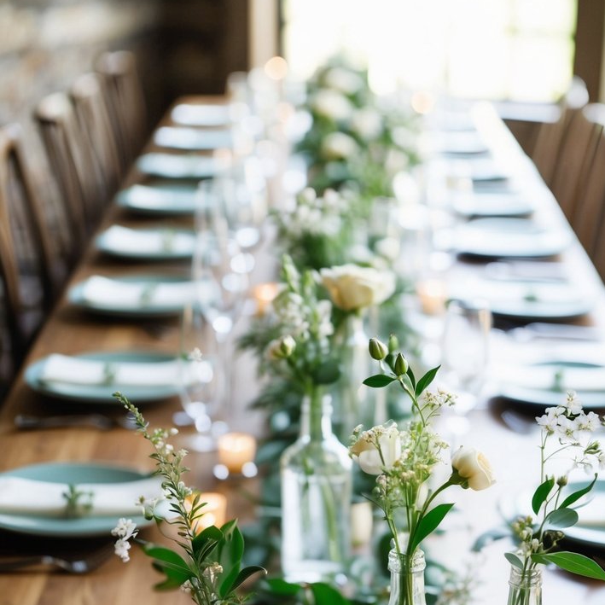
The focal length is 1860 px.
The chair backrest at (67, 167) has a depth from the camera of 4.29 m.
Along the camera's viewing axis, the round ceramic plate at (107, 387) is 2.62 m out.
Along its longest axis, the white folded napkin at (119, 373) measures 0.22 m.
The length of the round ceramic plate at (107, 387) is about 0.21 m.
